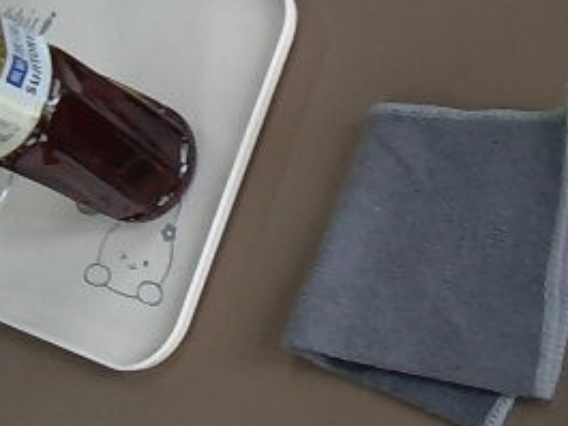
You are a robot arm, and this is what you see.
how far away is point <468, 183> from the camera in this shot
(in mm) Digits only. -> 433
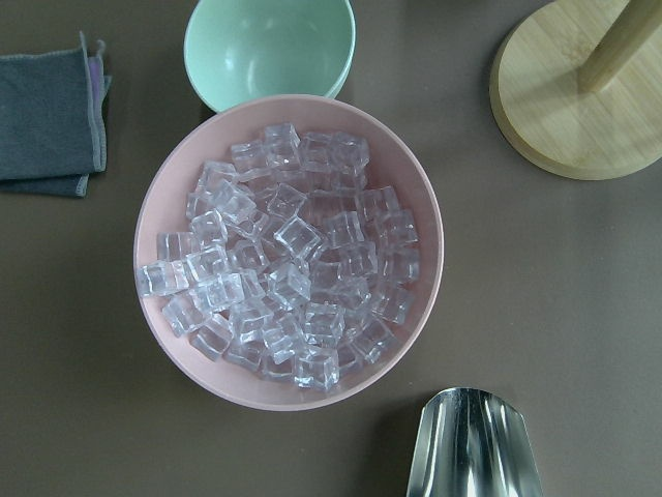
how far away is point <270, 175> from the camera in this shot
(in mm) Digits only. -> 355
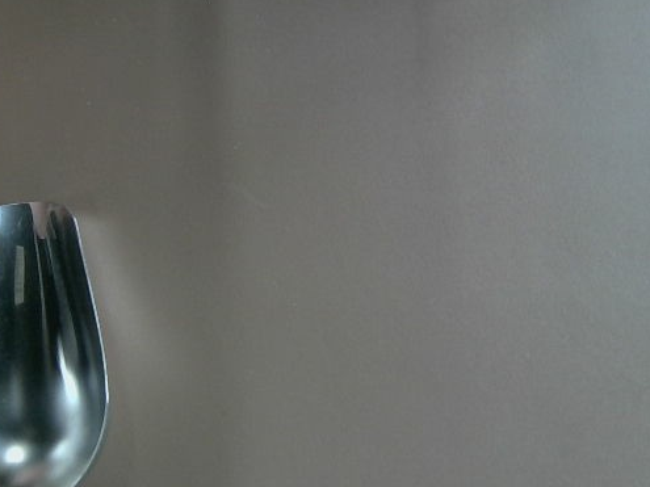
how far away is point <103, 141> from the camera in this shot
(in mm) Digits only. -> 304
